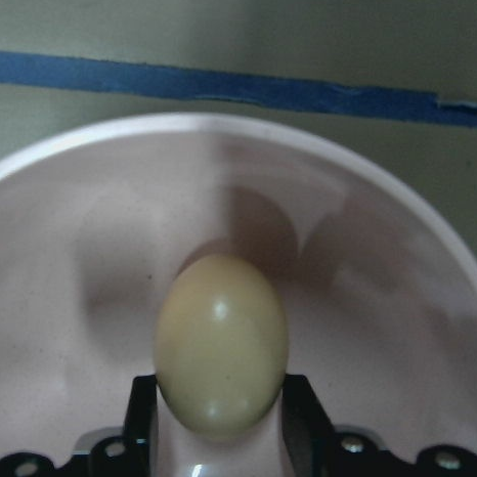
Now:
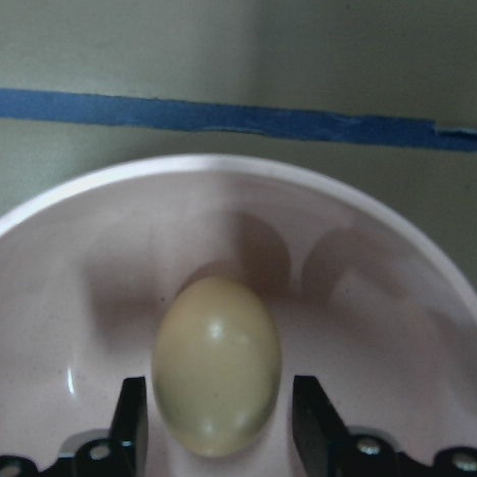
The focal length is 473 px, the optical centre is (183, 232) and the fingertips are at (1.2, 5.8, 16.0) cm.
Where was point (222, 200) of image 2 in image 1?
[216, 169]
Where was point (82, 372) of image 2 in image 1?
[77, 364]
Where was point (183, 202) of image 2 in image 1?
[174, 172]
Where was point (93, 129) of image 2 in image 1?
[78, 95]
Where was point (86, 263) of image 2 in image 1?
[74, 240]
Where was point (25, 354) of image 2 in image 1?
[11, 341]
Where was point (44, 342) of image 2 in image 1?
[33, 329]
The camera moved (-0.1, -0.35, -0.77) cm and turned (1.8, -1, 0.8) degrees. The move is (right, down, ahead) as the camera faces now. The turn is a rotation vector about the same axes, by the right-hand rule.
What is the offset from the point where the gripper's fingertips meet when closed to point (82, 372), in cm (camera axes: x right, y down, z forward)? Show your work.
In image 1: (77, 364)
Lens distortion: small
Without the rotation = (77, 364) rotated by (-1.8, 1, -0.8) degrees = (87, 381)
Disparity in y = 381 - 372 = 9 px, too small to triangulate
Estimated depth ~ 17.0 cm
Right of the camera = (x - centre x) * depth / focal length = (82 - 183) * 17.0 / 473 = -3.6 cm
Down from the camera = (y - centre y) * depth / focal length = (372 - 232) * 17.0 / 473 = 5.0 cm
Offset = (right, down, depth) - fingertips = (-3.6, 5.0, 17.0) - (1.2, 5.8, 16.0) = (-4.8, -0.8, 1.0) cm
Between the fingers? maybe
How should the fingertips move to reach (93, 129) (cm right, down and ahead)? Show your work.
In image 1: (78, 95)
Lens distortion: small
Without the rotation = (78, 95) rotated by (-1.8, 1, -0.8) degrees = (86, 113)
Disparity in y = 113 - 129 = -16 px
Pixels from centre = 113 - 232 = -119 px
Depth = (focal length * move down - pixels from centre * move ahead) / disparity = (473 * (-0.35) - (-119) * (-0.77)) / (-16) = (-165.55 - 91.63) / (-16) = -257.18 / (-16) = 16.1 cm
Right of the camera = (x - centre x) * depth / focal length = (93 - 183) * 16.1 / 473 = -3.1 cm
Down from the camera = (y - centre y) * depth / focal length = (129 - 232) * 16.1 / 473 = -3.5 cm
Offset = (right, down, depth) - fingertips = (-3.1, -3.5, 16.1) - (1.2, 5.8, 16.0) = (-4.3, -9.3, 0.1) cm
Between the fingers? no
